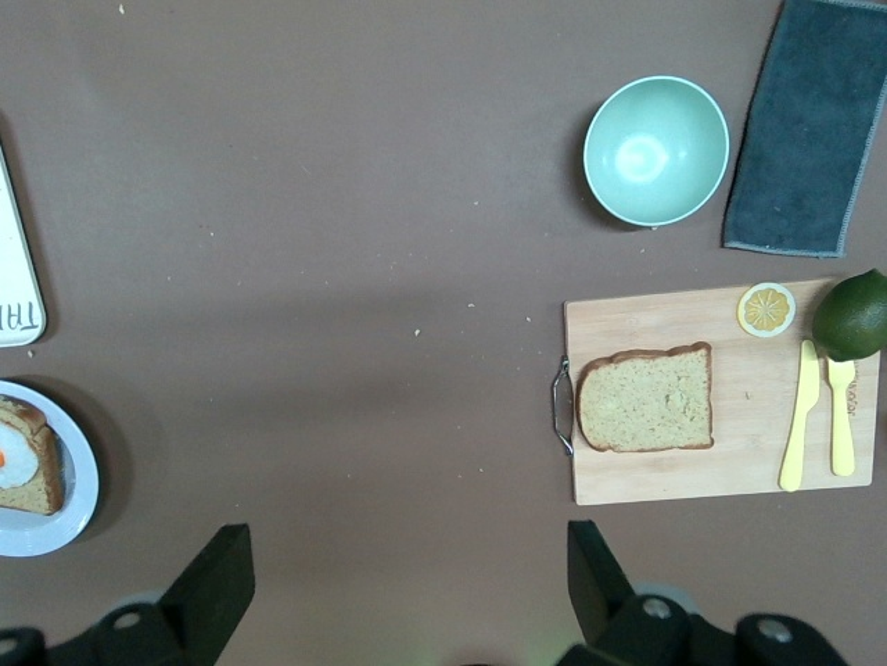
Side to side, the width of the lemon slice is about 0.059 m.
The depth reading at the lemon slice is 0.558 m.
